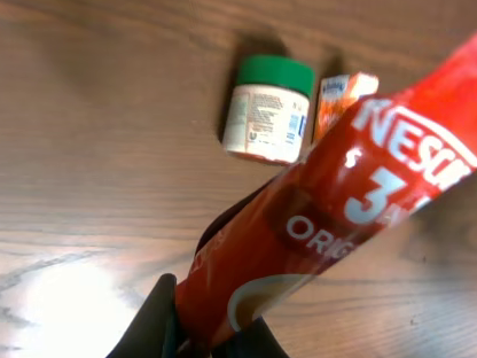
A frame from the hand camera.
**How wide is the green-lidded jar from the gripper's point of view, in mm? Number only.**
63

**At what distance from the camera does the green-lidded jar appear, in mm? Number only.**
297

